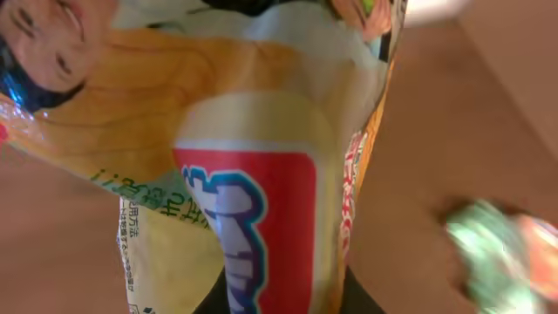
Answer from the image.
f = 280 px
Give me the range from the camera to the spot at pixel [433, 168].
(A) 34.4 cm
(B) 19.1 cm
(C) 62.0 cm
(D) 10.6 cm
A
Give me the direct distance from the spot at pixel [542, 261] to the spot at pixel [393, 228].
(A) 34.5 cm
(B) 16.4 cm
B
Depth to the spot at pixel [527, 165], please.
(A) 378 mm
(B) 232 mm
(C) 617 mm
A
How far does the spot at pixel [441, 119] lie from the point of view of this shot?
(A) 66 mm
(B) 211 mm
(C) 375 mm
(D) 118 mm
C
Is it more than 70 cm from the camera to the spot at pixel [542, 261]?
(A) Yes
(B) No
B
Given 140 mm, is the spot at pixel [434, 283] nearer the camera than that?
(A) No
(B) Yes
A
